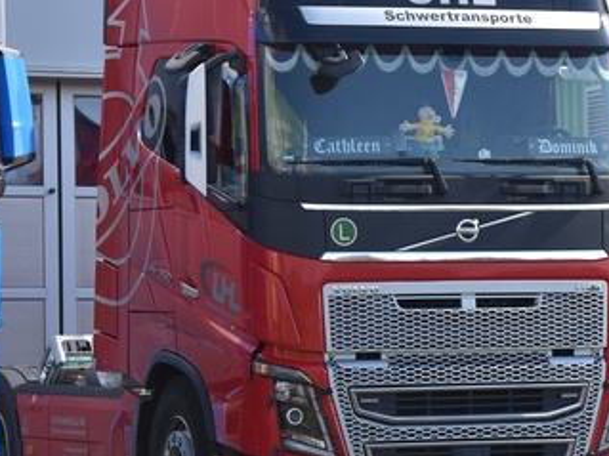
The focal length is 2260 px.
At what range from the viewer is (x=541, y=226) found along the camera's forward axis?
12.8 meters

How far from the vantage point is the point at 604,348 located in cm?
1300

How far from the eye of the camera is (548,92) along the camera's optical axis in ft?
42.9

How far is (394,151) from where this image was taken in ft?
41.6

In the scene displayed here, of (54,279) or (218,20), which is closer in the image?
(218,20)

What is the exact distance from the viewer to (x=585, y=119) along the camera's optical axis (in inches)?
515

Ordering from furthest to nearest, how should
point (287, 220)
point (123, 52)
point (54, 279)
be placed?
point (54, 279)
point (123, 52)
point (287, 220)

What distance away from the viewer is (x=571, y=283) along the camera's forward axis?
1288 cm

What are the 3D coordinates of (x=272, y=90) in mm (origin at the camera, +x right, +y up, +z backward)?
(-180, 765, -12591)

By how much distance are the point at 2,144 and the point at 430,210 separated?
7.85ft

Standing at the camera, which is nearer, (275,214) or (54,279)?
(275,214)

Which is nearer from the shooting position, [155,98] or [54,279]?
[155,98]

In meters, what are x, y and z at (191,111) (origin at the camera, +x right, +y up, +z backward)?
(-0.65, 0.67, -13.05)

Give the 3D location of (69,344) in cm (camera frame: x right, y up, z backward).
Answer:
(-171, -85, -1656)

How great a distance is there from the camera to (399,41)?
12879mm

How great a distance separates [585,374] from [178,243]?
8.41 feet

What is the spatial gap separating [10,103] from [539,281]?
3129mm

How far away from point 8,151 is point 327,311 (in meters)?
1.96

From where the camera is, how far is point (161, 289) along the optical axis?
45.6ft

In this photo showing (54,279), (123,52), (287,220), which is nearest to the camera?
(287,220)

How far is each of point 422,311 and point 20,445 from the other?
5191mm

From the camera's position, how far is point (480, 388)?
503 inches

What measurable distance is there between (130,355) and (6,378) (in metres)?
3.19
